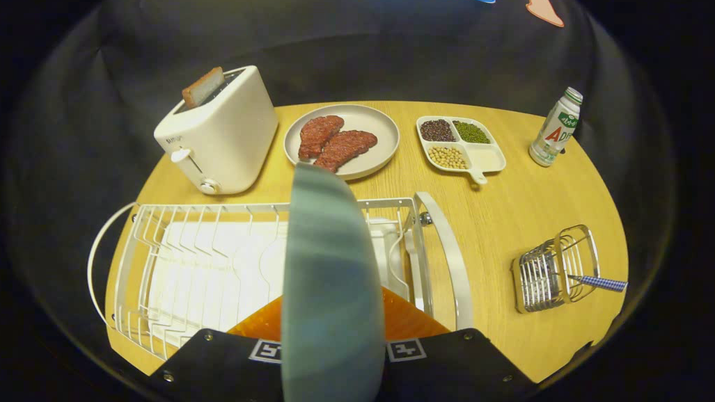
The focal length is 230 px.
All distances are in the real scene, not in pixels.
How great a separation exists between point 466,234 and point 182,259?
421 millimetres

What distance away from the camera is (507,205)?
0.311 meters

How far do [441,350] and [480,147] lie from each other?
0.416 metres

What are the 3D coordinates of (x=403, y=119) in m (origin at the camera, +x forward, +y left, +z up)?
(0.478, -0.106, 0.208)

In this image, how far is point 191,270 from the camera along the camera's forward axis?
0.255 m

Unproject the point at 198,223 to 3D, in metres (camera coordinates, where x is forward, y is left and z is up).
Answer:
(0.289, 0.243, -0.042)

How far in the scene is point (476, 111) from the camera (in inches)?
19.89

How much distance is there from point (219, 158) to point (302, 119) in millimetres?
223

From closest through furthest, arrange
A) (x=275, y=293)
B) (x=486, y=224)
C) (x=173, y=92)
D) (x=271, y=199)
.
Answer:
(x=275, y=293) → (x=486, y=224) → (x=271, y=199) → (x=173, y=92)

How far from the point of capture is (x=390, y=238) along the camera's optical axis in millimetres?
276

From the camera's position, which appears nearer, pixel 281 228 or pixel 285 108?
pixel 281 228

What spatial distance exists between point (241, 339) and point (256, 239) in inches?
9.57

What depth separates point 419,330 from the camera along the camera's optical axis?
8.2cm

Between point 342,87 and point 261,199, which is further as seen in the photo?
point 342,87

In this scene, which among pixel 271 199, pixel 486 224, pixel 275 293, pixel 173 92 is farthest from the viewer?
pixel 173 92

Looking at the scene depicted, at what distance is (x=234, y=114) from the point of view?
0.277 meters

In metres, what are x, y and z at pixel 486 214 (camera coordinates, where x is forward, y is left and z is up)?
(0.304, -0.195, -0.024)

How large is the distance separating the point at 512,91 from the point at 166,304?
1029mm

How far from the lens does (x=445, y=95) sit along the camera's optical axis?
583mm

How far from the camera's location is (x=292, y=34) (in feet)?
1.346

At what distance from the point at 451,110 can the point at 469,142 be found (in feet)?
0.597

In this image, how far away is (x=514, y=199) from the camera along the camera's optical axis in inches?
12.48
